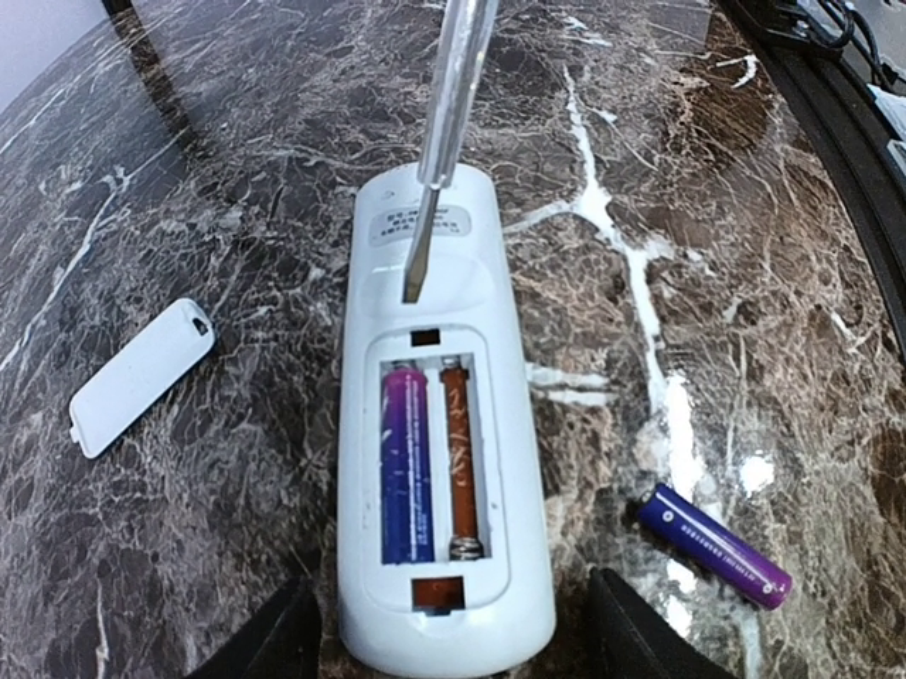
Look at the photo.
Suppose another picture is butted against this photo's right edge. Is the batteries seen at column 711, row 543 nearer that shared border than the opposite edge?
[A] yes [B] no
A
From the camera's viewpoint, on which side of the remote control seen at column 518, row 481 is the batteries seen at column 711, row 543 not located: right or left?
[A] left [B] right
A
